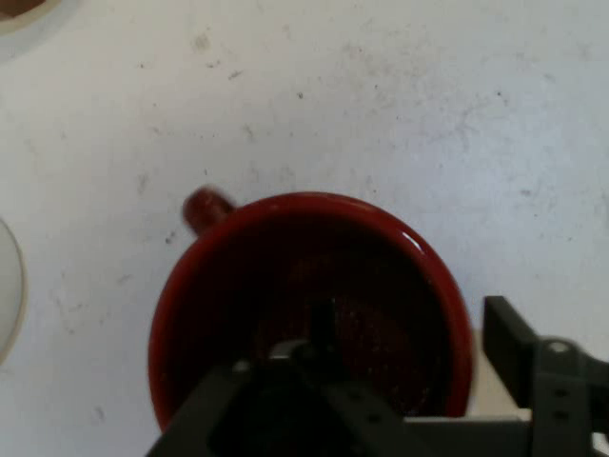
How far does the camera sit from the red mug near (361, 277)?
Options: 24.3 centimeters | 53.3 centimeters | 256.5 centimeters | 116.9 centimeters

24.3 centimeters

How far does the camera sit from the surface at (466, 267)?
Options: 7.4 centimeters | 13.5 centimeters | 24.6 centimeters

24.6 centimeters

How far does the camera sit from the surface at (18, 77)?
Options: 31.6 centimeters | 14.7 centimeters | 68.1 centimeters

31.6 centimeters

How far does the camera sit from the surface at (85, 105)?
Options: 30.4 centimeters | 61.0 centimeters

30.4 centimeters

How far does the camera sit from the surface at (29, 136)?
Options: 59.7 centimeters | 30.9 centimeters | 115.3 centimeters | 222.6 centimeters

30.9 centimeters

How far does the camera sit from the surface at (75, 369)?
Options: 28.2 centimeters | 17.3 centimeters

28.2 centimeters

